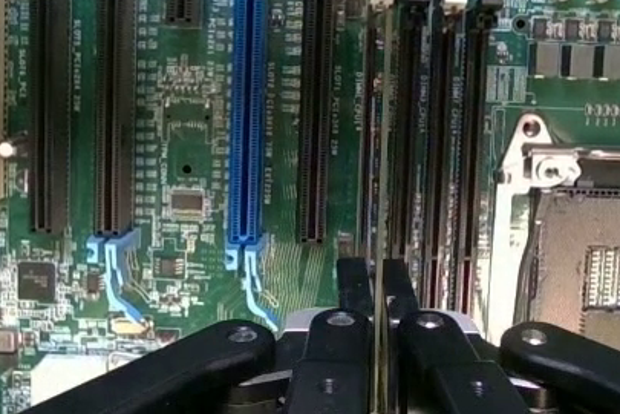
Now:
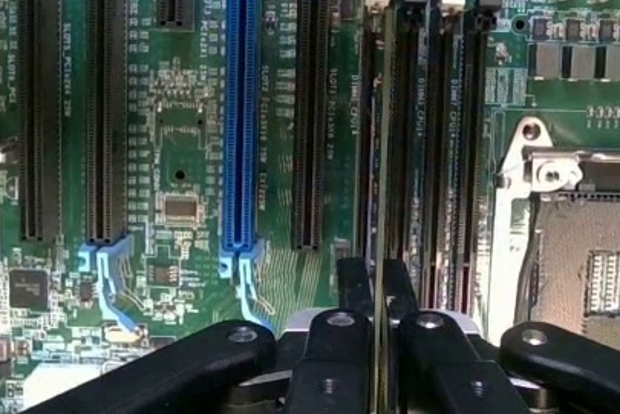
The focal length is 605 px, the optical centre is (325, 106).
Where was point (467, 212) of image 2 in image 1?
[468, 207]
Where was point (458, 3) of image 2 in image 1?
[460, 2]
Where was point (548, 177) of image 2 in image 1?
[548, 173]
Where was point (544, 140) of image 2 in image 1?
[543, 137]
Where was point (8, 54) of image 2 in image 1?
[19, 49]
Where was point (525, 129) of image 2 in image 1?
[525, 126]
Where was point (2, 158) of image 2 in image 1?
[12, 151]
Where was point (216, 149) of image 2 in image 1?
[222, 144]
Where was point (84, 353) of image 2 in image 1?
[91, 344]
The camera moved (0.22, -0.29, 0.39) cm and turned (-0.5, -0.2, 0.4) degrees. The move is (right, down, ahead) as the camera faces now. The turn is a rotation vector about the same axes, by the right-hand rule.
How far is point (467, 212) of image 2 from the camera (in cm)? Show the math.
In image 1: (468, 207)
Lens distortion: small
Without the rotation = (468, 207) rotated by (0.5, 0.2, -0.4) degrees = (471, 201)
Parallax in y = 201 − 212 = -11 px
Pixels from centre = 201 − 106 = 95 px
Depth = (focal length × move down − pixels from centre × move ahead) / parallax = (605 × (-0.29) − 95 × 0.39) / (-11) = (-175.45 − 37.05) / (-11) = -212.5 / (-11) = 19.3 cm
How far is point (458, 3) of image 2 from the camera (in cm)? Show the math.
In image 1: (460, 2)
Lens distortion: small
Without the rotation = (460, 2) rotated by (0.5, 0.2, -0.4) degrees = (462, -4)
Parallax in y = -4 − 3 = -7 px, too small to triangulate
Depth ≈ 16.4 cm
